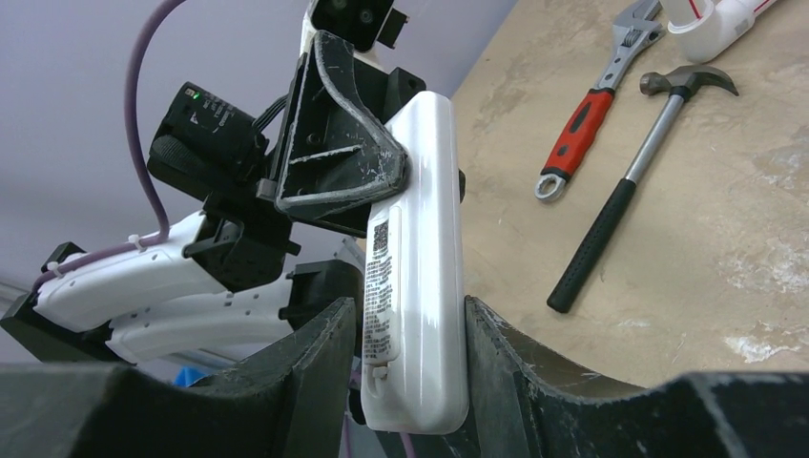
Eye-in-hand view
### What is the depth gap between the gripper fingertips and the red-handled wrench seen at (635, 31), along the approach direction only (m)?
0.370 m.

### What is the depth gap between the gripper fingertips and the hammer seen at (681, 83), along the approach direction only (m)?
0.253 m.

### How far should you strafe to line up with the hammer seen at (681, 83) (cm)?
23.4 cm to the right.

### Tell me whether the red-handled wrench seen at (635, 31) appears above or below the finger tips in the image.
Above.

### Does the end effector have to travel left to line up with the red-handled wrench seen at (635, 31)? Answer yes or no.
No.

